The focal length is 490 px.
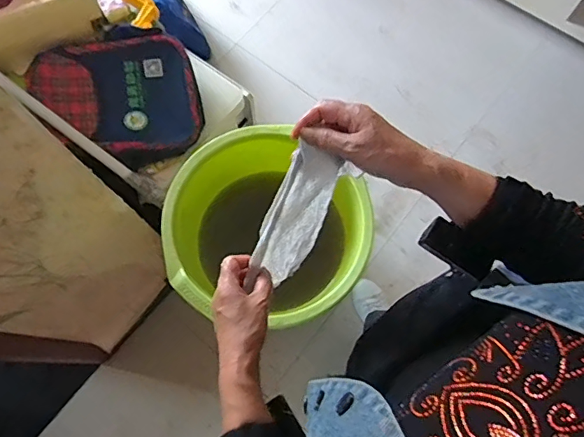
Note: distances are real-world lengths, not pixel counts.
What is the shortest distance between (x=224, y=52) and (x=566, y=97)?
46.76 inches

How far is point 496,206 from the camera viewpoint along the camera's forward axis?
0.426m

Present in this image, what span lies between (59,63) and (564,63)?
1536 mm

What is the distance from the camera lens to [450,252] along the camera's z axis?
1.535ft

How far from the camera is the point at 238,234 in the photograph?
1055 millimetres

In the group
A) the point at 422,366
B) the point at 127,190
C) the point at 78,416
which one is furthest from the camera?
the point at 78,416

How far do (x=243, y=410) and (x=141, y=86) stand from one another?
0.791 m

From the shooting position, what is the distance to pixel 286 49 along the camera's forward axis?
158.8 centimetres

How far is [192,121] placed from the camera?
1042mm

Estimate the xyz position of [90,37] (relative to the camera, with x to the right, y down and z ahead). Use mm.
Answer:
(-420, -379, 1026)

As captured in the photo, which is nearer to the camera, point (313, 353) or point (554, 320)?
point (554, 320)

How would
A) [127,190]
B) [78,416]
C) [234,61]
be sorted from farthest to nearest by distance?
[234,61] → [78,416] → [127,190]

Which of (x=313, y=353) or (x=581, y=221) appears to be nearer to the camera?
(x=581, y=221)

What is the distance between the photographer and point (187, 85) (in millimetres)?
1049

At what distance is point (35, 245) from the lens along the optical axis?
764 mm

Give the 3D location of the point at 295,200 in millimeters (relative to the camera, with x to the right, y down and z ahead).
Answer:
(4, -19, 497)

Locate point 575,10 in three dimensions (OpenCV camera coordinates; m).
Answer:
(0.880, -0.648, 1.513)

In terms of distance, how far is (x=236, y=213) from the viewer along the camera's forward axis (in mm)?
1044

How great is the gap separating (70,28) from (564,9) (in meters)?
1.432

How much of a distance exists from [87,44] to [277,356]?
922 mm

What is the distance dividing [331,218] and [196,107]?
0.441 m

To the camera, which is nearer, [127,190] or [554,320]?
[554,320]

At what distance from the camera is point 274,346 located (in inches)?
54.90
